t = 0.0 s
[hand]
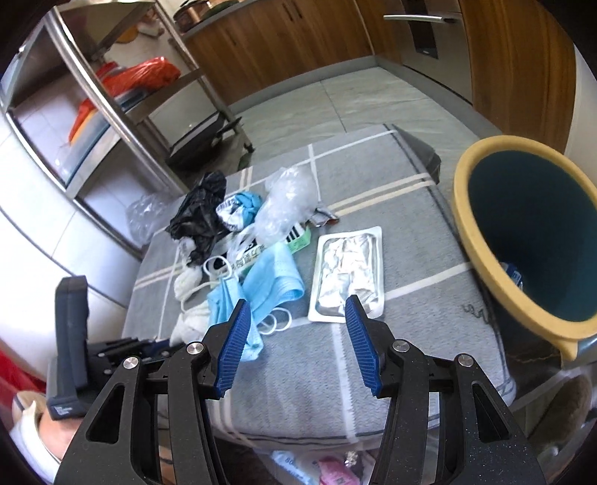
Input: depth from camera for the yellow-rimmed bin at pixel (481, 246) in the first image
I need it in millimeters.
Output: Looks like 138 mm.
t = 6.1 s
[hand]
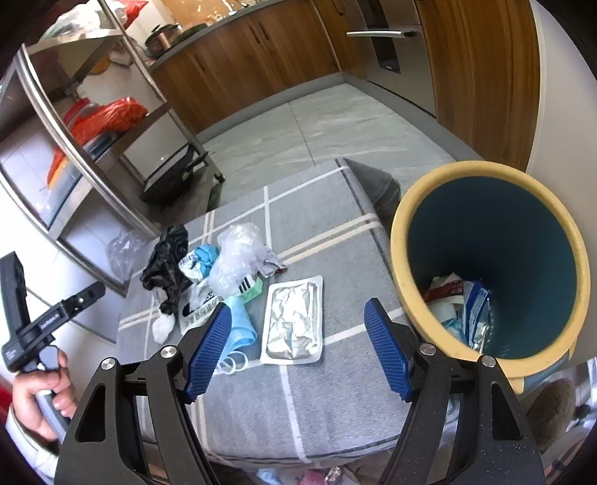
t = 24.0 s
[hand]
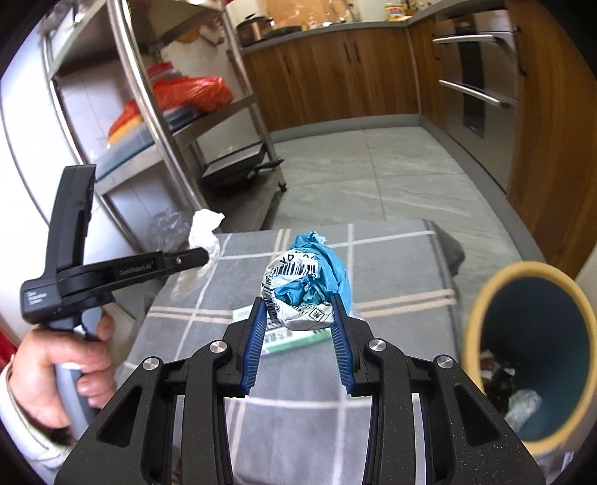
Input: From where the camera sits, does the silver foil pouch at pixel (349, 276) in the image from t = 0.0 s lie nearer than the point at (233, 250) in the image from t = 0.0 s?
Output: Yes.
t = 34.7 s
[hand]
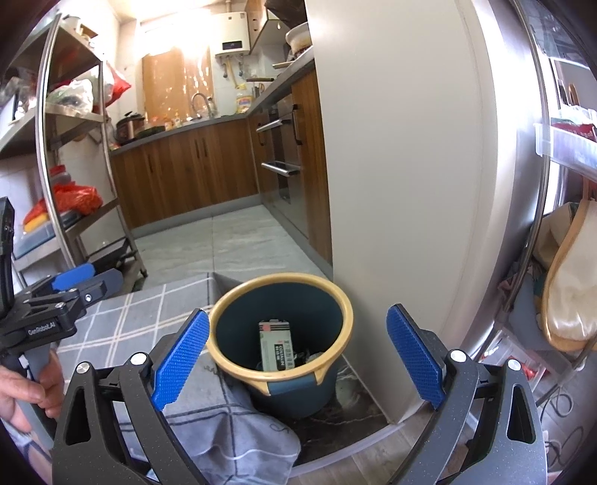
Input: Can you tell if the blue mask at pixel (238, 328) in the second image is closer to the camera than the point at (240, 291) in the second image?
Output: Yes.
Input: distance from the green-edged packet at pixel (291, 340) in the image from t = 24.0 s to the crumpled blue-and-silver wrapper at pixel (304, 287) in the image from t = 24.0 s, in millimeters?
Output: 164 mm
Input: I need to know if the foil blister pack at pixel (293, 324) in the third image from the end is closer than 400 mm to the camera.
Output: Yes.
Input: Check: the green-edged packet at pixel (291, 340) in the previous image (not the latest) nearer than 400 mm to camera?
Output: Yes.
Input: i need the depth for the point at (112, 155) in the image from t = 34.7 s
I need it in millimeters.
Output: Estimated at 1260 mm.
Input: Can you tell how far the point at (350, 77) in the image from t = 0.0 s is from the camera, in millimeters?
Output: 1157 mm from the camera.
